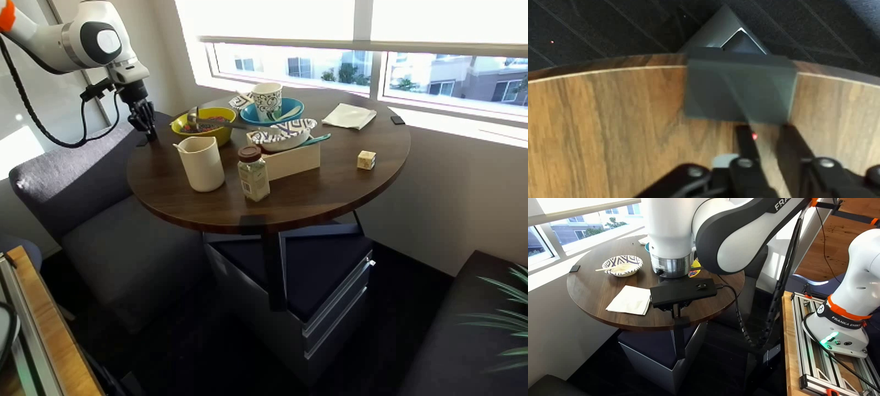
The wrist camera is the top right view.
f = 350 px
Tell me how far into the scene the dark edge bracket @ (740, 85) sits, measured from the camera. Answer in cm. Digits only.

15.9

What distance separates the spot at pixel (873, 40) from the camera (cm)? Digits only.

118.8

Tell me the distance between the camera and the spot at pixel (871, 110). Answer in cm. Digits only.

16.7

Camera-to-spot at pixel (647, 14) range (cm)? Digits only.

116.8

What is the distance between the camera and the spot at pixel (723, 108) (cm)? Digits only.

16.2

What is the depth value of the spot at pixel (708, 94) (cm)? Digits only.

16.0

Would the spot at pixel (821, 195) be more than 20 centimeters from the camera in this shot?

no

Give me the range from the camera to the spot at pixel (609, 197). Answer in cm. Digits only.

18.3

